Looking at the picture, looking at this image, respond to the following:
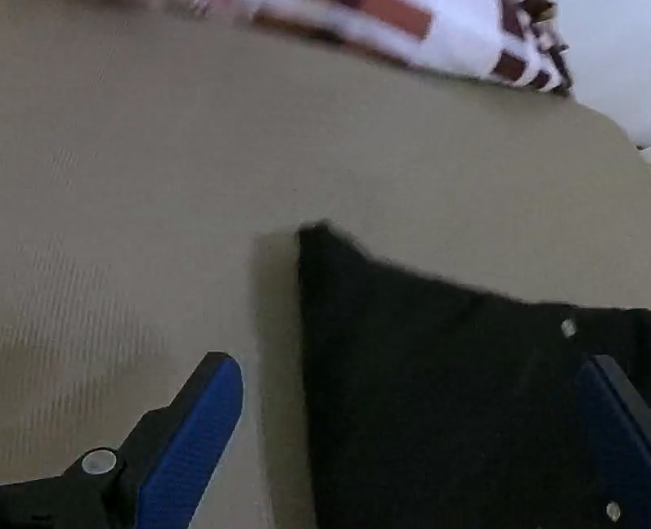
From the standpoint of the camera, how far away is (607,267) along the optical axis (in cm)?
42.5

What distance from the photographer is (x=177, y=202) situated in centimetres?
29.6

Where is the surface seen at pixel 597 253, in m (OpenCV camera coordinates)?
(0.258, -0.008, 0.431)

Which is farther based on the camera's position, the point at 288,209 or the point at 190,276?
the point at 288,209

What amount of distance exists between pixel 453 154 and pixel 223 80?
0.692ft

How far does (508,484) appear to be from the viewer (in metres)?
0.246

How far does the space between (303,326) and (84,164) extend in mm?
167

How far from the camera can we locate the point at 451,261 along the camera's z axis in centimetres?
35.1

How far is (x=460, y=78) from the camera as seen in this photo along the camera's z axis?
53.6cm

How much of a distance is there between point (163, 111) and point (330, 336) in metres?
0.201

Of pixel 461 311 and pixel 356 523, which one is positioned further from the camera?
pixel 461 311

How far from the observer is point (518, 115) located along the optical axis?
541 mm

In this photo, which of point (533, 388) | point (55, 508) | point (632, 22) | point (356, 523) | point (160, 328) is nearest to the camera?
point (55, 508)

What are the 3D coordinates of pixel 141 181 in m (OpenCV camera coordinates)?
(-0.115, -0.049, 0.295)

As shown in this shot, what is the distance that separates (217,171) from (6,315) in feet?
0.539

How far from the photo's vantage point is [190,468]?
3.73 inches

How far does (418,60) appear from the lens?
48.4 centimetres

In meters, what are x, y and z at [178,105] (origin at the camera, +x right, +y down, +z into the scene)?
(-0.110, -0.113, 0.343)

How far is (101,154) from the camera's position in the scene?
29.4cm

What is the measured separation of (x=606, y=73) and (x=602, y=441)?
85.9cm

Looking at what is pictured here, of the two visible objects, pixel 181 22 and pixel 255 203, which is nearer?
pixel 255 203

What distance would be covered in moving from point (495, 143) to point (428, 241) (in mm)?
188

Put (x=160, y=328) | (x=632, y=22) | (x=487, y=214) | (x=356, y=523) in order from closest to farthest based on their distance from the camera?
1. (x=356, y=523)
2. (x=160, y=328)
3. (x=487, y=214)
4. (x=632, y=22)
